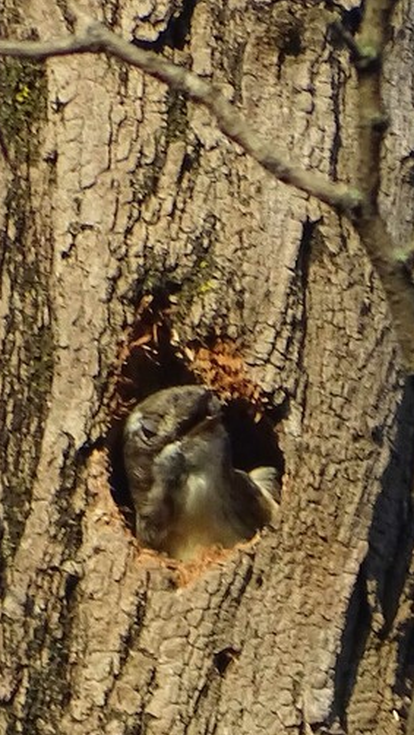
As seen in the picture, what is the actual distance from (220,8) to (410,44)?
488 mm

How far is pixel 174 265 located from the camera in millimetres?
4290

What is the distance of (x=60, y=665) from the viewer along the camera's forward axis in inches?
159

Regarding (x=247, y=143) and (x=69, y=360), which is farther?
(x=69, y=360)

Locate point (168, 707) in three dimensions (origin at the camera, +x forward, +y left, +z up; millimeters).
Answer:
(3980, 83, -742)

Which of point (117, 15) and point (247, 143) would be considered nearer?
point (247, 143)

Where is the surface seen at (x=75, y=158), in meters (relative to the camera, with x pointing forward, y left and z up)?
(4.36, 0.31, 0.50)

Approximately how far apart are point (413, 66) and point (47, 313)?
110cm

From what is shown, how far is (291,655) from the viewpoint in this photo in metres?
4.03

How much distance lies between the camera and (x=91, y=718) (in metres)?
3.99

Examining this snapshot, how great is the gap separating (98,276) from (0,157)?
446 mm

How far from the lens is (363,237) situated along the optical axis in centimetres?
269

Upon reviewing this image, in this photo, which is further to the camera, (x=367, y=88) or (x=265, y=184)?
(x=265, y=184)

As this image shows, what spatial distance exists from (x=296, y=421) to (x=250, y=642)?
0.52 m

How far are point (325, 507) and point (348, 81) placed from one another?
1039 mm

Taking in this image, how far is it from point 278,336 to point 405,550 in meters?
0.57

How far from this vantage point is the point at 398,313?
2.73 metres

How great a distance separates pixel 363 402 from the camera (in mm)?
4212

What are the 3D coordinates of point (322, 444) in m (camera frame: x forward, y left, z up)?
(4.19, -0.26, -0.18)

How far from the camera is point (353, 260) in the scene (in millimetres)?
4284

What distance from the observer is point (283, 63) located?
439 centimetres
